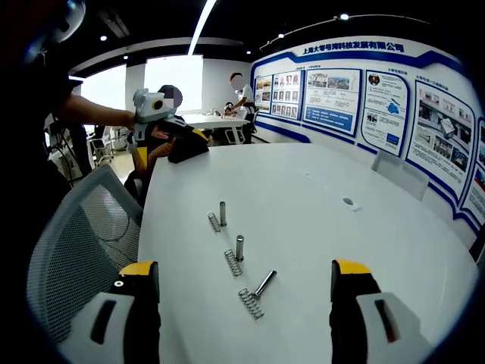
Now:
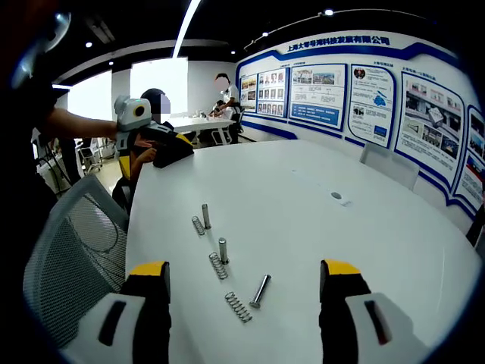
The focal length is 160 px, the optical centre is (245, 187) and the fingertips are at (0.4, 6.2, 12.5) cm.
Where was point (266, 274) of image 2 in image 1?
[272, 269]
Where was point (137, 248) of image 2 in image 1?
[150, 241]
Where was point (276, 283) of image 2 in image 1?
[283, 281]
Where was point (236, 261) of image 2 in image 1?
[248, 257]
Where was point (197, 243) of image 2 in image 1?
[212, 239]
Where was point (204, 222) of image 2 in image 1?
[221, 219]
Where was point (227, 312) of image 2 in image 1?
[240, 309]
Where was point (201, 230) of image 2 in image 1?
[218, 227]
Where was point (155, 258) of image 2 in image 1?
[168, 252]
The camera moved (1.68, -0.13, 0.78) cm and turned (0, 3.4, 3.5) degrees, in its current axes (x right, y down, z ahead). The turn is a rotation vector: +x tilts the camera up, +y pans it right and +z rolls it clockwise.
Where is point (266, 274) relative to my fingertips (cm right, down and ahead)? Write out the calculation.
Match in image 1: (272, 269)
Lens distortion: too large to triangulate
Depth by eye: about 23.6 cm
Right of the camera: about 3.5 cm
Down from the camera: about 14.4 cm
Offset = (right, down, depth) - fingertips = (3.5, 14.4, 23.6) - (0.4, 6.2, 12.5) = (3.1, 8.2, 11.1) cm
Would closing now pinch that exact spot? no
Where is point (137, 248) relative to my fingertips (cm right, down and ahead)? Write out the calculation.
Match in image 1: (150, 241)
Lens distortion: too large to triangulate
Depth by eye: about 25.7 cm
Right of the camera: about -22.2 cm
Down from the camera: about 12.5 cm
Offset = (right, down, depth) - fingertips = (-22.2, 12.5, 25.7) - (0.4, 6.2, 12.5) = (-22.6, 6.3, 13.2) cm
Would closing now pinch that exact spot? no
